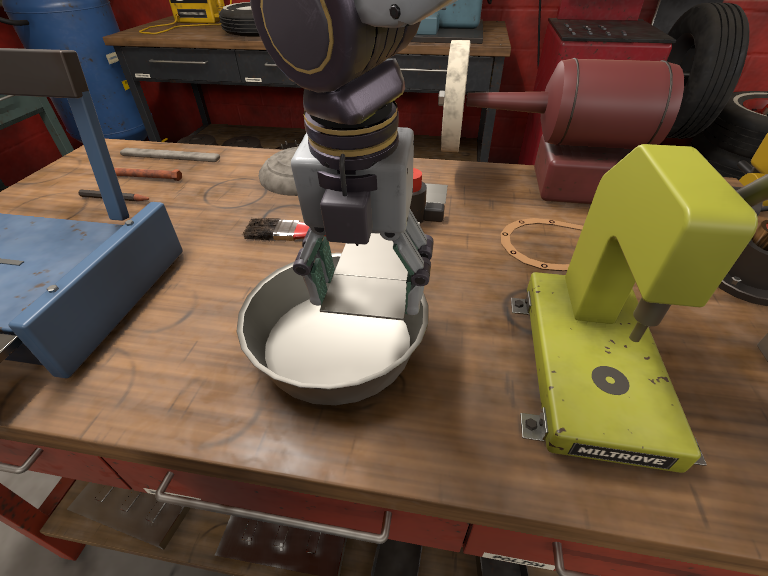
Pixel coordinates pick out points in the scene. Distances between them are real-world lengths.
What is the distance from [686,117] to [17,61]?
244.7 centimetres

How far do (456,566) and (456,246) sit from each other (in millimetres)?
748

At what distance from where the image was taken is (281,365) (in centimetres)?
53.8

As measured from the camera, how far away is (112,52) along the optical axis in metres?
2.376

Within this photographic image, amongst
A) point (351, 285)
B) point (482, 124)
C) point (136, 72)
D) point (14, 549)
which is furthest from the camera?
point (482, 124)

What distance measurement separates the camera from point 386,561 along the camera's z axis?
960 millimetres

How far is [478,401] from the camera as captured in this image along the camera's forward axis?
0.498 meters

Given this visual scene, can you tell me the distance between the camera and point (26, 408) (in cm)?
49.8

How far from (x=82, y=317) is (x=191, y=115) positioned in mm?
3125

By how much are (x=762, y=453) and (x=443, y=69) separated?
2.008 metres

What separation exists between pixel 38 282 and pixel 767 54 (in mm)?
3399

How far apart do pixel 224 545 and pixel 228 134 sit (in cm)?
268.7

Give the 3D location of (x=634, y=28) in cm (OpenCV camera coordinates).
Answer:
(121.4, -125.7, 200.4)

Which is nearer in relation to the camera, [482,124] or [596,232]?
[596,232]

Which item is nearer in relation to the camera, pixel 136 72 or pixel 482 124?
pixel 136 72

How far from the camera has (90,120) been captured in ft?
1.906

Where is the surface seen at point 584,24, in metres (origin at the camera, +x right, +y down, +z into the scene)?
(1.016, -1.335, 2.095)

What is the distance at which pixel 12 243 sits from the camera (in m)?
0.636

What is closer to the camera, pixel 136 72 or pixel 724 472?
pixel 724 472

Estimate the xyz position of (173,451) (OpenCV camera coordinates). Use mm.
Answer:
(-231, 180, 455)

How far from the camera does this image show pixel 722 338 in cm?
56.7

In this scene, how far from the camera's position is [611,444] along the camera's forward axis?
1.365ft

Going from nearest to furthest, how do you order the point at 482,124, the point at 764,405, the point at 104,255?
the point at 764,405 < the point at 104,255 < the point at 482,124
